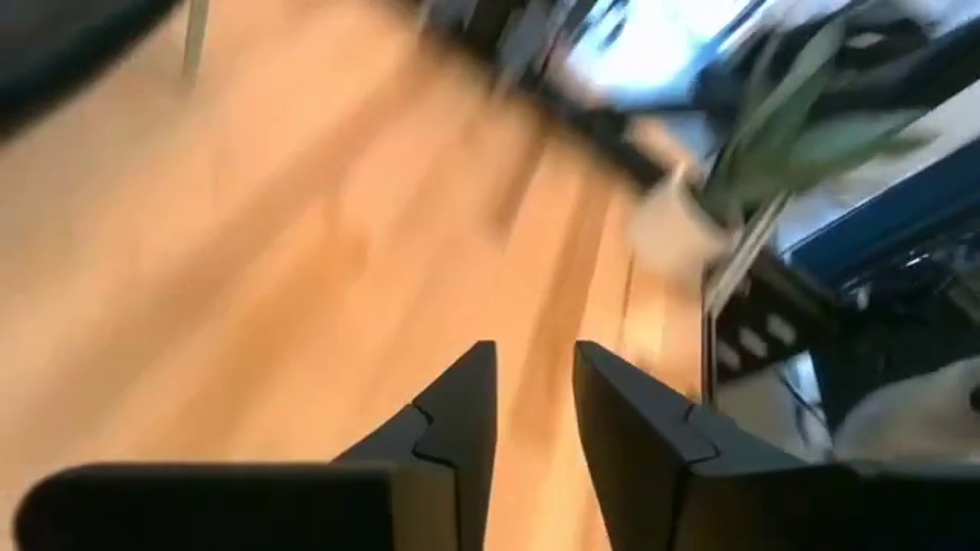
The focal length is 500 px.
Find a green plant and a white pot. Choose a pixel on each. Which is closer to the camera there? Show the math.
Green plant: pixel (787, 152), depth ≈ 41.8 cm
White pot: pixel (679, 239), depth ≈ 48.4 cm
Comparison: 41.8 < 48.4
Closer to the camera: green plant
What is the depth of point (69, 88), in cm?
29.0
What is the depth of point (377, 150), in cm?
39.9
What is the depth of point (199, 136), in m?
0.319
